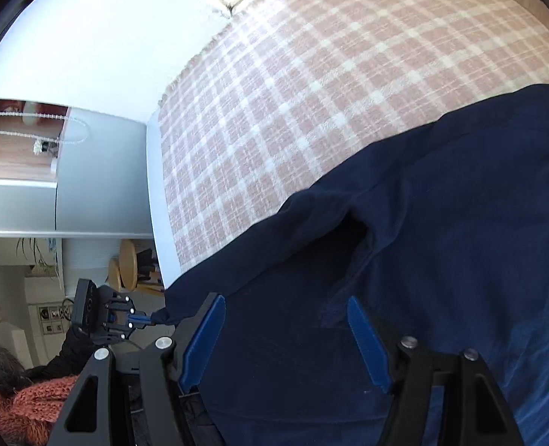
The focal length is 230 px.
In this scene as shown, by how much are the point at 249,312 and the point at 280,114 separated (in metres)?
0.259

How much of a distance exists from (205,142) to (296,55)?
0.207m

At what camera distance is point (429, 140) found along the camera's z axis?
0.564 feet

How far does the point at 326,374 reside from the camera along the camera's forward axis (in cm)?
20.8

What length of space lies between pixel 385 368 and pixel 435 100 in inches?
9.32

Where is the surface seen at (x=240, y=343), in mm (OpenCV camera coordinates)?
(-49, 164, 286)

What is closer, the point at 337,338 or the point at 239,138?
the point at 337,338

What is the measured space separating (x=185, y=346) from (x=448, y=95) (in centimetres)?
28.3

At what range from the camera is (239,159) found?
319 mm

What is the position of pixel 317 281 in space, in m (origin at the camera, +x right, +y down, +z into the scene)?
(0.043, 0.059, 0.228)

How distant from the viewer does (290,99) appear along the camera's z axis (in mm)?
275

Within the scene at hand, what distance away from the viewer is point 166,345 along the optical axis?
0.237ft

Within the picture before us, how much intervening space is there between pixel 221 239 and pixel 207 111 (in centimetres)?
24.3

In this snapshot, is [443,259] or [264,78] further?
[264,78]

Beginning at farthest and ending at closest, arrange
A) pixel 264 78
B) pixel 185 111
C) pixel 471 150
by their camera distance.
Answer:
pixel 185 111 → pixel 264 78 → pixel 471 150

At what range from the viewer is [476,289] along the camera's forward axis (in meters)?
0.133

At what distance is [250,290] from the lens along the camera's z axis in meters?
0.279

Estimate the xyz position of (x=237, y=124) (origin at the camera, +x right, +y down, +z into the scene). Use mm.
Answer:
(-57, -151, 328)

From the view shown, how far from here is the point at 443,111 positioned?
0.161 metres

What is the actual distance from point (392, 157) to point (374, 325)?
0.541ft

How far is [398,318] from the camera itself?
0.568 feet

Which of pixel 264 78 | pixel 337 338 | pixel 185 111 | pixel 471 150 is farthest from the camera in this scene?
pixel 185 111
